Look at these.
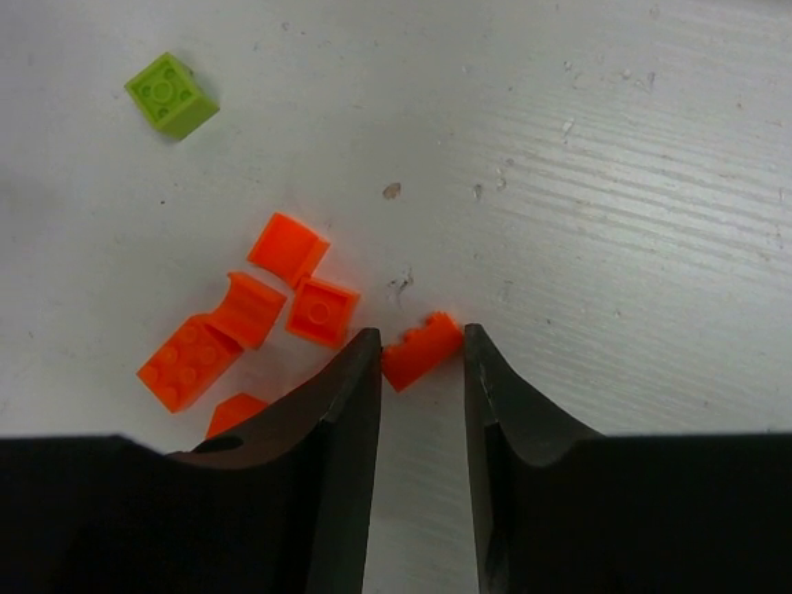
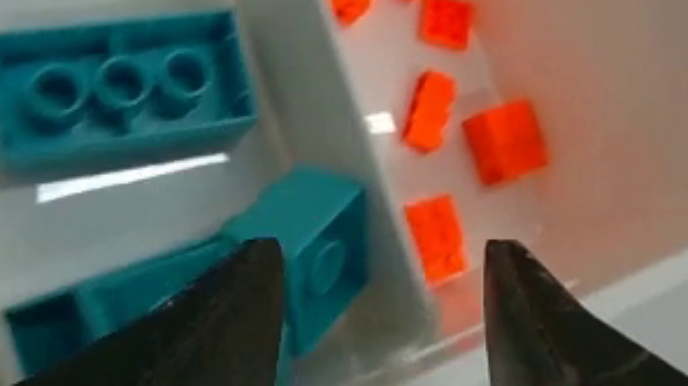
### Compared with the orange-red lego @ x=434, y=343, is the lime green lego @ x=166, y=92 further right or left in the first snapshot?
left

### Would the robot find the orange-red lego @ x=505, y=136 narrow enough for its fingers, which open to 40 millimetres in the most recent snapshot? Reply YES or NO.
YES

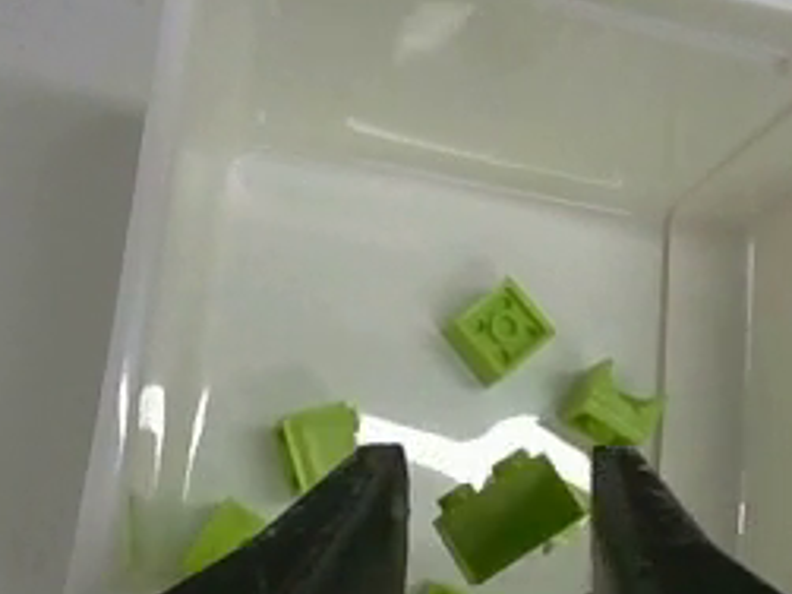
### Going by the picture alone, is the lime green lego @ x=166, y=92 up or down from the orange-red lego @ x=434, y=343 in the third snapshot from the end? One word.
up

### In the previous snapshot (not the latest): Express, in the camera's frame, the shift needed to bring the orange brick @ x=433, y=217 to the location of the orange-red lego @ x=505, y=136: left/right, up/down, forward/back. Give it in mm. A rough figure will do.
right by 22, up by 24, forward by 10

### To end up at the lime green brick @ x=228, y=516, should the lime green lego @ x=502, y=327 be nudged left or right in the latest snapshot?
left

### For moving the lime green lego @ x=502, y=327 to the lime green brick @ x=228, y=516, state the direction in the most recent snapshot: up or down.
down

